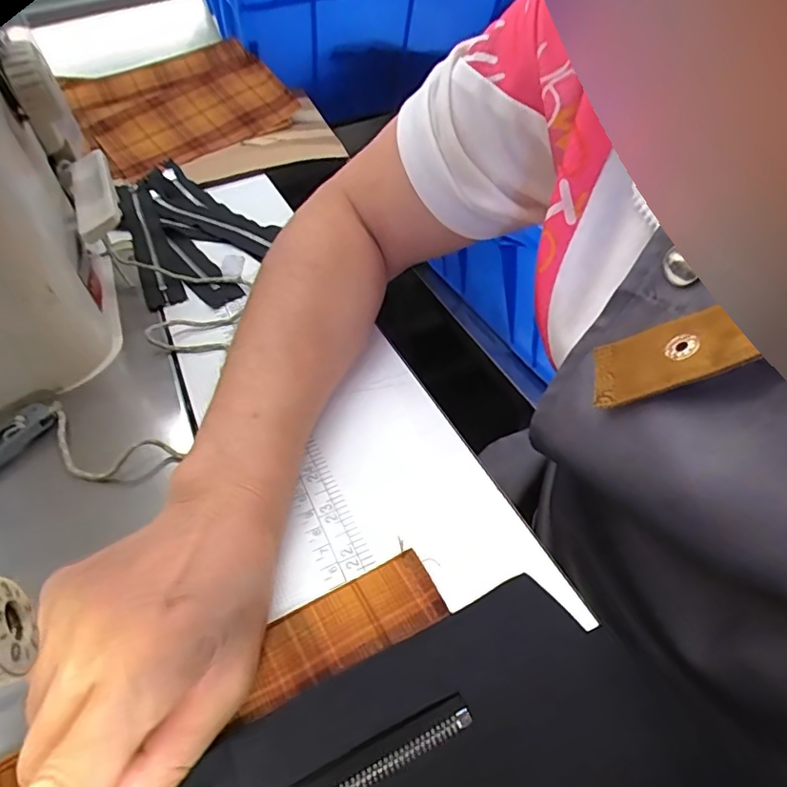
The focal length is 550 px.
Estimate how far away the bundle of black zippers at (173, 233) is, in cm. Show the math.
Opposite edges: (122, 228), (281, 229)
Real size ≈ 12.6 cm
Apparent size = √((281 − 122)² + (229 − 228)²) = 159 px
Depth = focal length × real size / apparent size = 550 × 12.6 / 159 = 43.6 cm
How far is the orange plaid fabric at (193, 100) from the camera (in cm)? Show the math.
Opposite edges: (83, 134), (284, 85)
Real size ≈ 20.7 cm
Apparent size = √((284 − 83)² + (134 − 85)²) = 207 px
Depth = focal length × real size / apparent size = 550 × 20.7 / 207 = 55.0 cm
